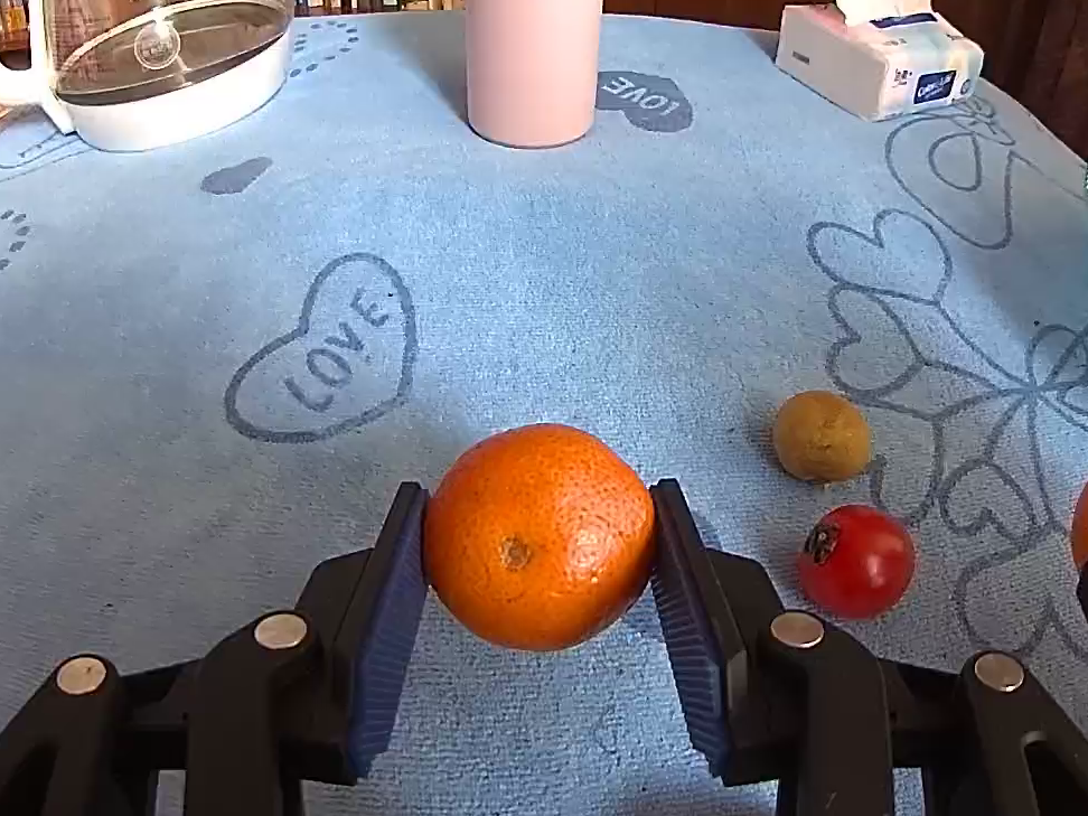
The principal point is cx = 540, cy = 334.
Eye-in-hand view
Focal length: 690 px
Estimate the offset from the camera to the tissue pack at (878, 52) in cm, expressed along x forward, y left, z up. (34.7, -19.9, 15.9)
